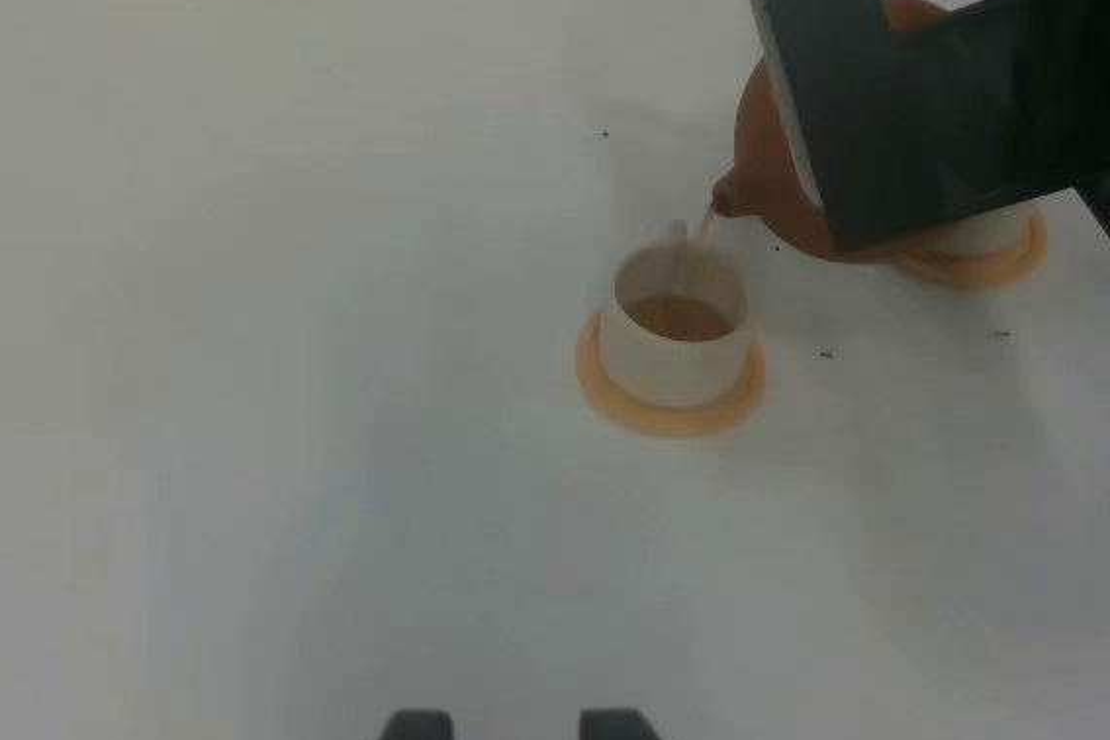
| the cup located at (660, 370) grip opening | 48 mm |
